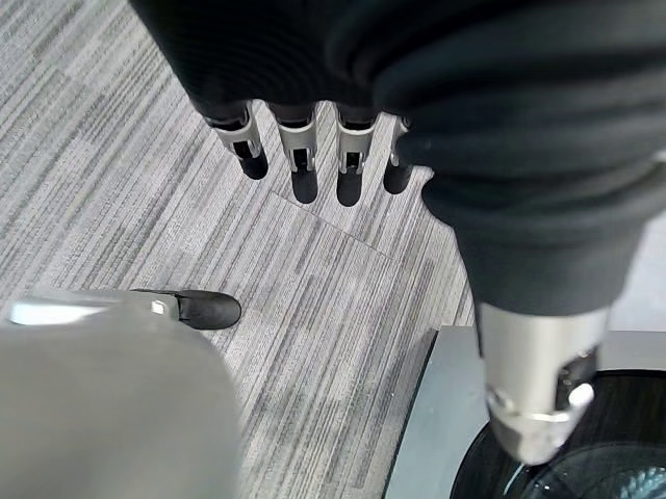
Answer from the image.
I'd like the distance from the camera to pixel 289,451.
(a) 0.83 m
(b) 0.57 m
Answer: b
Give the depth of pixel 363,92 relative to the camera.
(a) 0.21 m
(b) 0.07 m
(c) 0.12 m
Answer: b
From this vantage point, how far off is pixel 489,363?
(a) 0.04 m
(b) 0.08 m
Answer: b
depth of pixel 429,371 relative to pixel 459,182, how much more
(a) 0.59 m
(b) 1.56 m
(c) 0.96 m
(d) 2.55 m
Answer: a
